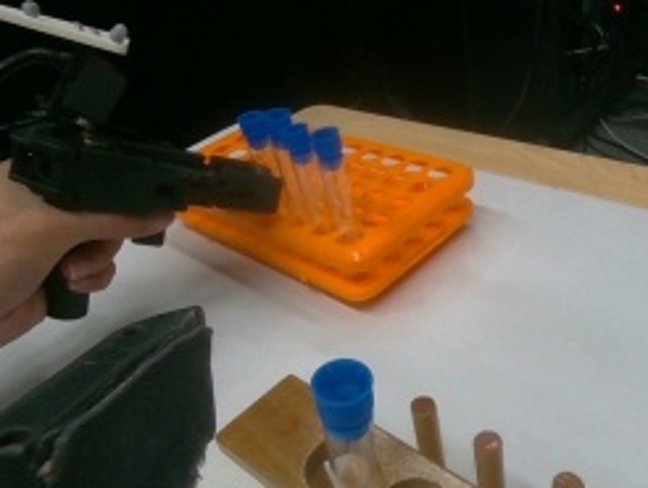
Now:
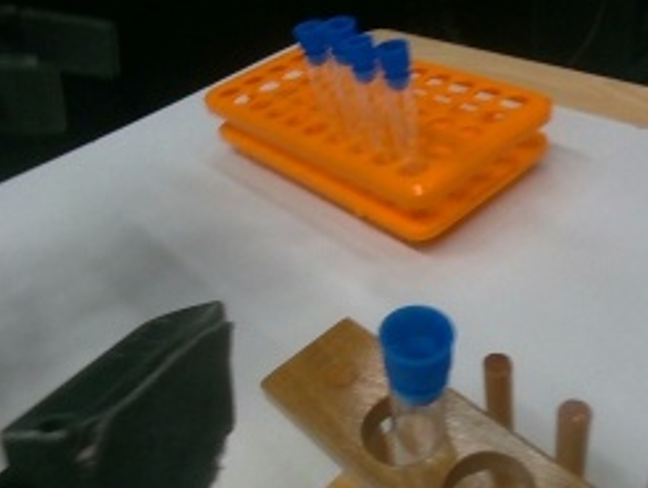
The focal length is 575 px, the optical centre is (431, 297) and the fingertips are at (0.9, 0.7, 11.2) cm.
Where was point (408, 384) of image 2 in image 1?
[337, 423]
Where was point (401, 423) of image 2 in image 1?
[339, 461]
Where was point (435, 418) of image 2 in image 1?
[366, 453]
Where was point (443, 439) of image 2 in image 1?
[374, 471]
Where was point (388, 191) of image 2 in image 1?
[329, 258]
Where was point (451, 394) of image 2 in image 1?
[378, 431]
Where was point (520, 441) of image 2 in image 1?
[438, 467]
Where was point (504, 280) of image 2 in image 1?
[437, 332]
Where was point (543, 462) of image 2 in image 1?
[457, 483]
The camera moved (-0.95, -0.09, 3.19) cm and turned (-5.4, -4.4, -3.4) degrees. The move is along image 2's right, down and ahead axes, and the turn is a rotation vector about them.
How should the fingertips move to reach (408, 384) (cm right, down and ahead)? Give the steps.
In image 1: (337, 423)
Lens distortion: small
With the camera's turn undone = (337, 423) rotated by (5.4, 4.4, 3.4) degrees = (377, 362)
Parallax in x = 377 − 408 = -31 px
Pixels from centre = 377 − 431 = -54 px
Depth = (focal length × move right − pixels from centre × move ahead) ÷ parallax = (575 × (-0.95) − (-54) × 3.19) ÷ (-31) = (-546.25 − (-172.26)) ÷ (-31) = -373.99 ÷ (-31) = 12.1 cm
Right of the camera = (x − centre x) × depth ÷ focal length = (408 − 431) × 12.1 ÷ 575 = -0.5 cm
Down from the camera = (y − centre y) × depth ÷ focal length = (384 − 297) × 12.1 ÷ 575 = 1.8 cm
Offset = (right, down, depth) − fingertips = (-0.5, 1.8, 12.1) − (0.9, 0.7, 11.2) = (-1.4, 1.1, 0.9) cm
Between the fingers? maybe
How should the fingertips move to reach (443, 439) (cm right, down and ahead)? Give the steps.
In image 1: (374, 471)
Lens distortion: small
With the camera's turn undone = (374, 471) rotated by (5.4, 4.4, 3.4) degrees = (411, 410)
Parallax in x = 411 − 443 = -32 px
Pixels from centre = 411 − 431 = -20 px
Depth = (focal length × move right − pixels from centre × move ahead) ÷ parallax = (575 × (-0.95) − (-20) × 3.19) ÷ (-32) = (-546.25 − (-63.8)) ÷ (-32) = -482.45 ÷ (-32) = 15.1 cm
Right of the camera = (x − centre x) × depth ÷ focal length = (443 − 431) × 15.1 ÷ 575 = 0.3 cm
Down from the camera = (y − centre y) × depth ÷ focal length = (439 − 297) × 15.1 ÷ 575 = 3.7 cm
Offset = (right, down, depth) − fingertips = (0.3, 3.7, 15.1) − (0.9, 0.7, 11.2) = (-0.6, 3.0, 3.9) cm
Between the fingers? no
